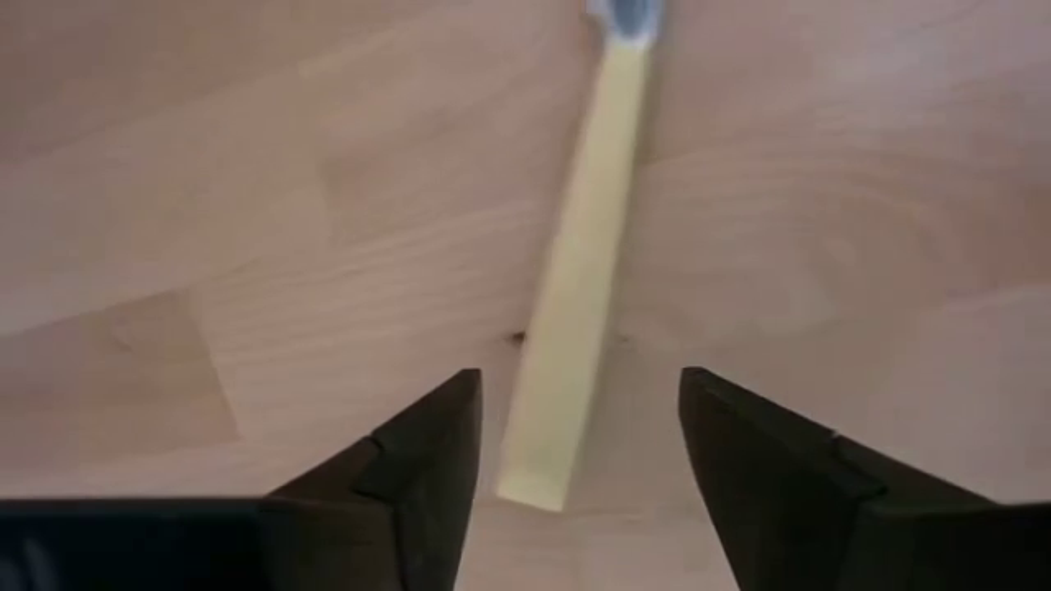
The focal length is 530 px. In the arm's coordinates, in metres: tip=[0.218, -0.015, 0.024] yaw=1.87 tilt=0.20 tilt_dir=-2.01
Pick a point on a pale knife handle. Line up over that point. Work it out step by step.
Pale knife handle: at (573, 281)
Spot straight below the gripper: (585, 347)
Error right in the picture ~ -0.004 m
Error up in the picture ~ 0.017 m
Picture right, in the arm's axes = (cos(yaw), sin(yaw)) = (cos(1.87), sin(1.87)) = (-0.295, 0.956)
Picture up, in the arm's axes = (-sin(yaw), cos(yaw)) = (-0.956, -0.295)
Move = error right * picture right + error up * picture up = -0.004 * (-0.295, 0.956) + 0.017 * (-0.956, -0.295) = (-0.015, -0.009) m
Goal = tip + move = (0.218, -0.015) + (-0.015, -0.009) = (0.203, -0.024) m
Length of the move = sqrt((-0.015)**2 + (-0.009)**2) = 0.017 m
Already lined up (within 0.02 m)? 0.017 < 0.02, so yes
